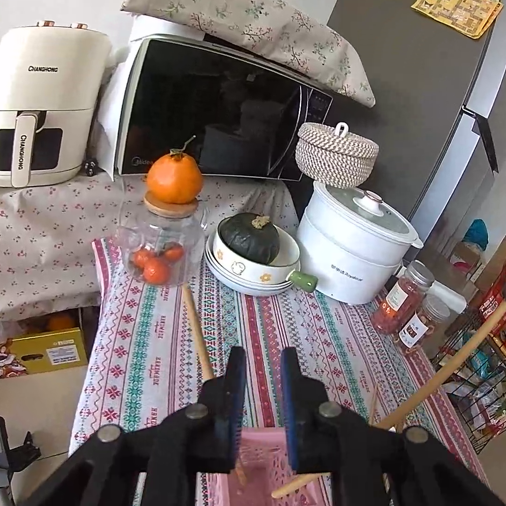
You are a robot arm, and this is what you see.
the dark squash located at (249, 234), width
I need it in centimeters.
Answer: It's about 10.2 centimeters across.
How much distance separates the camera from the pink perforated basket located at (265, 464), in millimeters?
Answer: 268 millimeters or so.
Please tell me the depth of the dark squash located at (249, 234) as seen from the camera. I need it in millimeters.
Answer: 444 millimeters.
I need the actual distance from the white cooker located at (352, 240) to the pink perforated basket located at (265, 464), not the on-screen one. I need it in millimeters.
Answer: It's about 370 millimeters.
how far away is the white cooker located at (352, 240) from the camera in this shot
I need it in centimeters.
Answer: Close to 46.8 centimeters.
